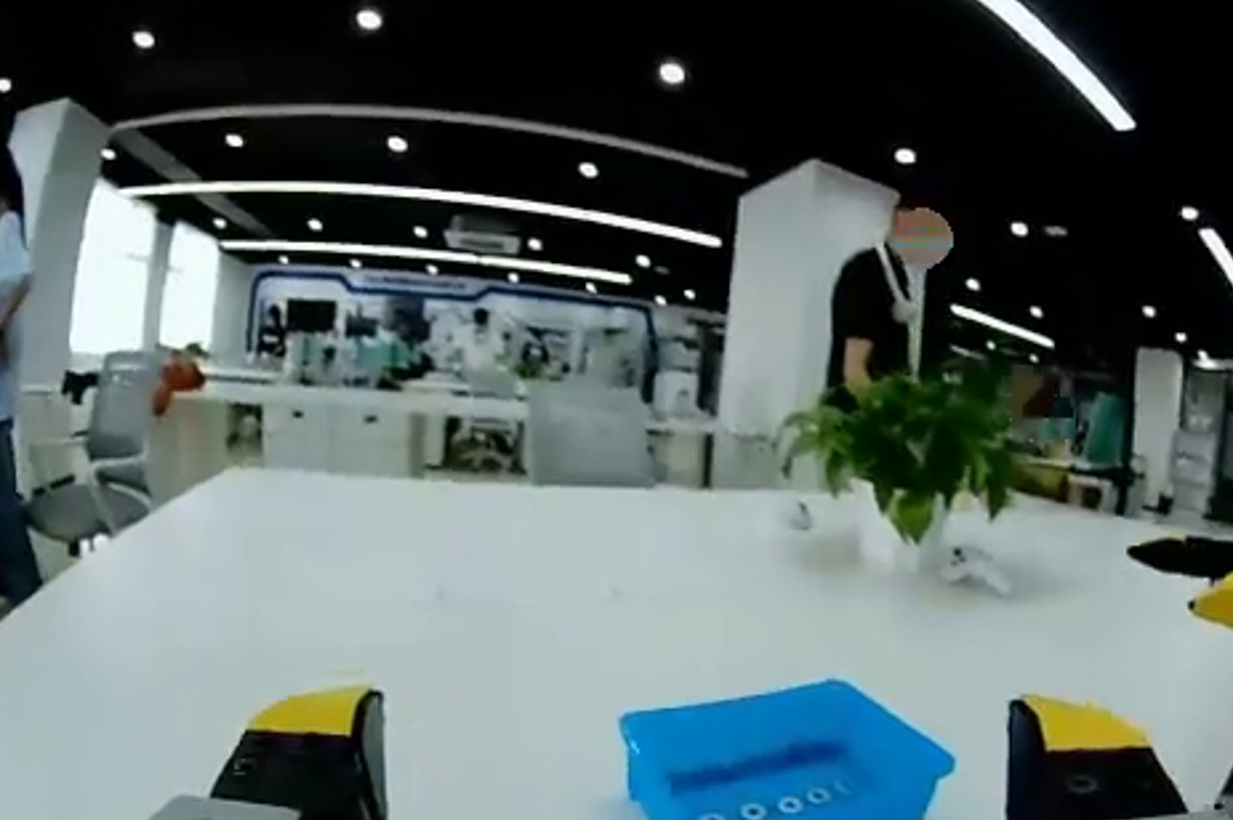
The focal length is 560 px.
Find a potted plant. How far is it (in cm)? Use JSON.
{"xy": [922, 440], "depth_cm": 70.3}
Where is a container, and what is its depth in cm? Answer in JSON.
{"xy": [762, 789], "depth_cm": 30.1}
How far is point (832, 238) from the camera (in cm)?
304.0
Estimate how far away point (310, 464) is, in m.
2.106
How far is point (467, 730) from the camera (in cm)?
32.5
